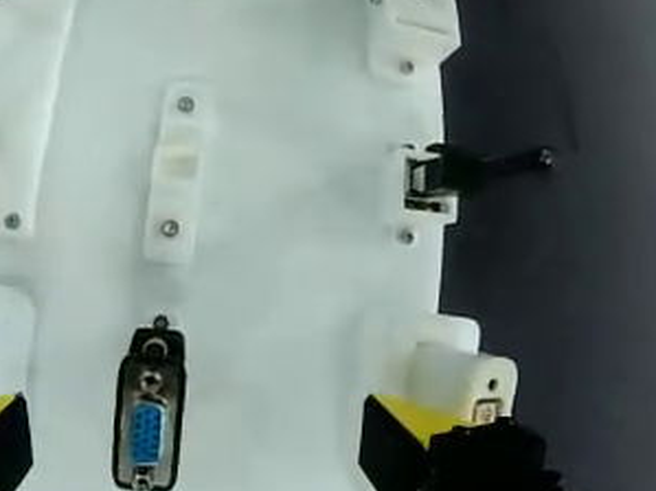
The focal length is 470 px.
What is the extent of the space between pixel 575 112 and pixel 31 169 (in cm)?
24.1

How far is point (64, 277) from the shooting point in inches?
4.99

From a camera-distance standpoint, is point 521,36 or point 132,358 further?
point 521,36

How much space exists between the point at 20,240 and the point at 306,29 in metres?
0.123

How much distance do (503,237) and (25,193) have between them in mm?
180

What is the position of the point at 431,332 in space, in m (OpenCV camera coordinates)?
(0.030, 0.024, 0.130)

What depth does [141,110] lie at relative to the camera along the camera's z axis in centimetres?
13.7

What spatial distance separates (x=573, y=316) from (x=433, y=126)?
115 millimetres

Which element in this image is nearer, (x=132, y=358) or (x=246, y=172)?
(x=132, y=358)

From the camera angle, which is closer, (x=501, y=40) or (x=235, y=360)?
(x=235, y=360)

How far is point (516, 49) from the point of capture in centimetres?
19.9

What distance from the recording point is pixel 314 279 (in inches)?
5.94

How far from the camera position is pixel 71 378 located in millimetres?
125

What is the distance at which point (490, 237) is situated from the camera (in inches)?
7.27

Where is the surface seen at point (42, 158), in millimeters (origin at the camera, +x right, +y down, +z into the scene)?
(-89, -28, 125)

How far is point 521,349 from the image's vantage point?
0.616 feet

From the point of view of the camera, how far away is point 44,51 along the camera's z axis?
123 millimetres
